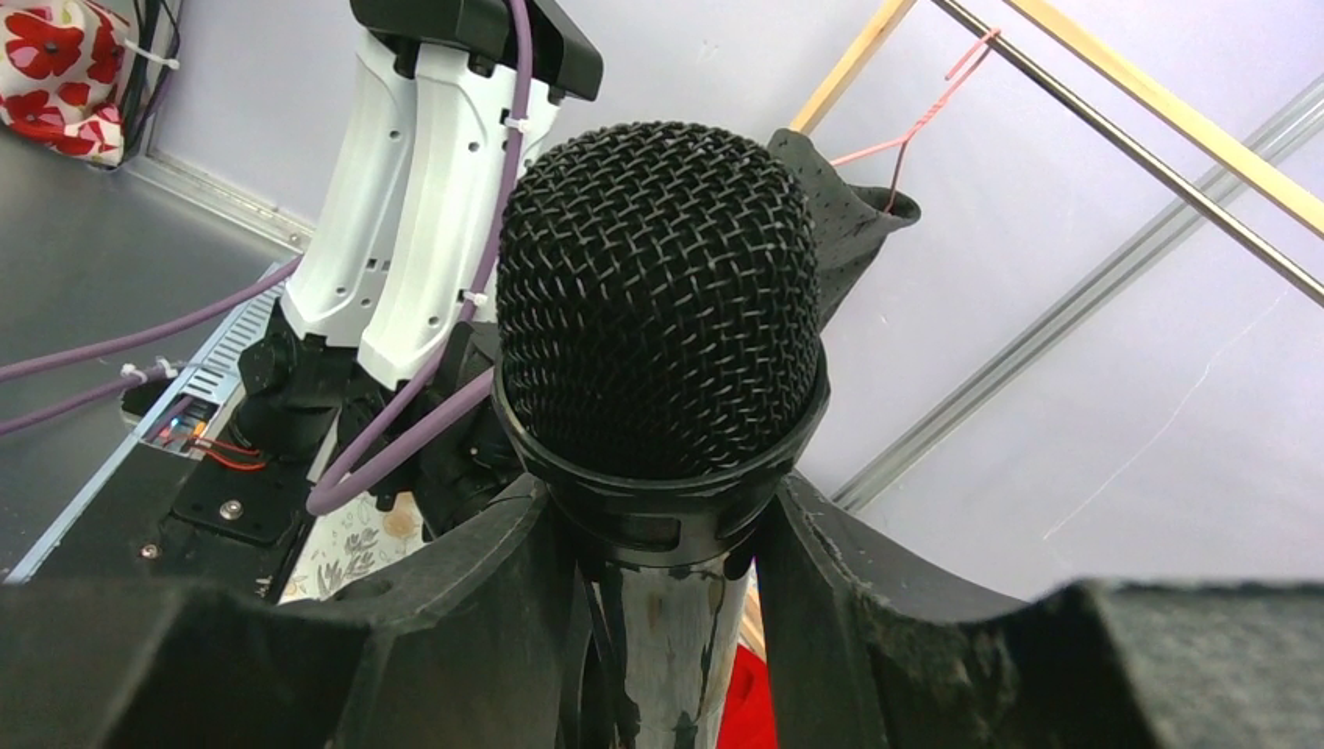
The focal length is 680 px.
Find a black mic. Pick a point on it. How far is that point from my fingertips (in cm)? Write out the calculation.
Where the fingertips would meet: pixel (664, 465), depth ≈ 14.9 cm
Black mic: pixel (664, 367), depth ≈ 8.8 cm
Forward = object depth - fingertip depth = 8.8 - 14.9 = -6.1 cm
Right of the fingertips ≈ 0.0 cm
Down from the fingertips ≈ -2.0 cm
Distance = √(forward² + right² + down²) = √((-6.1)² + 0.0² + (-2.0)²) = 6.4 cm
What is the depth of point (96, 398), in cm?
47.9
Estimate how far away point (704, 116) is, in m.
0.71
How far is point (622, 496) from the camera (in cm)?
9.9
